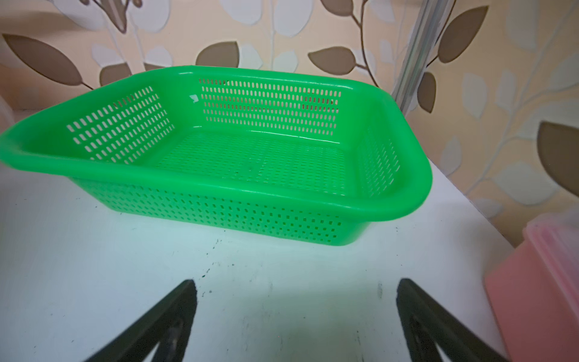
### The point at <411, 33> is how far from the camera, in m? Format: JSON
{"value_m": 0.422}

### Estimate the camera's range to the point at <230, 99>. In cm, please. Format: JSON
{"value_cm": 33.9}

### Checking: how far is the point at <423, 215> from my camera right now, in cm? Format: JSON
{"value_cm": 25.9}

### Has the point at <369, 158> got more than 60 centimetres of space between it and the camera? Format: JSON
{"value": false}

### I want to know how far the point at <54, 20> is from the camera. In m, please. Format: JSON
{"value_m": 0.374}

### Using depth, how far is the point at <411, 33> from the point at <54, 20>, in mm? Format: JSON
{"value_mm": 690}

